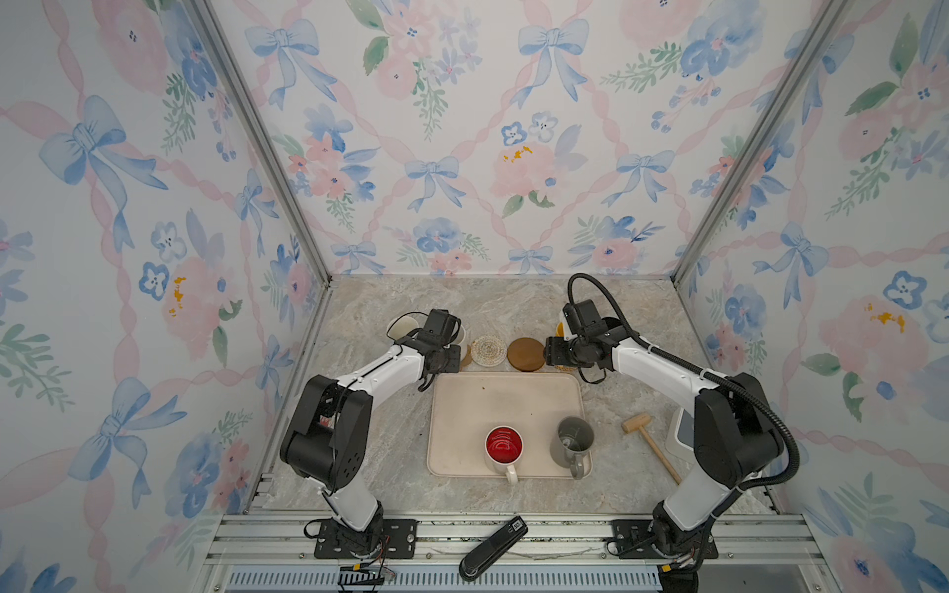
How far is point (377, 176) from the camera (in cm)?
99.2
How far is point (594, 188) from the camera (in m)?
1.020
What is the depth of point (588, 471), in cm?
83.1
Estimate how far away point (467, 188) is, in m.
1.018
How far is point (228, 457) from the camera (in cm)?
79.3
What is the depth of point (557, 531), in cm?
77.1
